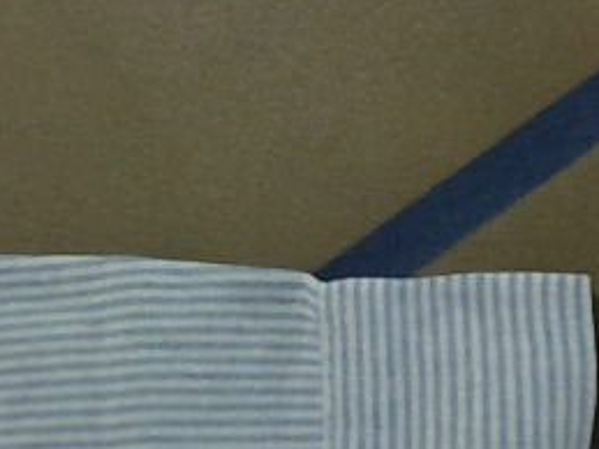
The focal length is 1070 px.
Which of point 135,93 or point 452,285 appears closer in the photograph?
point 452,285

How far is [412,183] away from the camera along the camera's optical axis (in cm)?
17.7

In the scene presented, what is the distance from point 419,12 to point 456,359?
0.059 metres

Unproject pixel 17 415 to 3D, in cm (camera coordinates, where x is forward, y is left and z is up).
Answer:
(18.4, 4.8, -3.3)

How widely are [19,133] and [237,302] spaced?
0.174 feet

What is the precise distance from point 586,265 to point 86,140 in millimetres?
90

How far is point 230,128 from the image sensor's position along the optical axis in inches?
7.34

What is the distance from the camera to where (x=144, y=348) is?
179 mm

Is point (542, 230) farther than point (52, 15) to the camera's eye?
No

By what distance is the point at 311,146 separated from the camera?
182 millimetres

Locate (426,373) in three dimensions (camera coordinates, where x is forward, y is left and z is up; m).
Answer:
(0.166, -0.020, -0.023)

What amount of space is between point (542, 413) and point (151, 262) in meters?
0.070

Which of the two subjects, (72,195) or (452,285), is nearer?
(452,285)

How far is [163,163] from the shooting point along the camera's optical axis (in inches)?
7.43

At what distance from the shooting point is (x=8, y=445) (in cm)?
18.3

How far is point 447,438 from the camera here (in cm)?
16.2

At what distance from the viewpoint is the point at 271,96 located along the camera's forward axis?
0.608 ft

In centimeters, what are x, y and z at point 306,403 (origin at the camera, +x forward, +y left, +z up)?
(17.2, -0.1, -2.9)

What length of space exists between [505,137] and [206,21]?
0.185 ft

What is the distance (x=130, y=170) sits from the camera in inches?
7.48
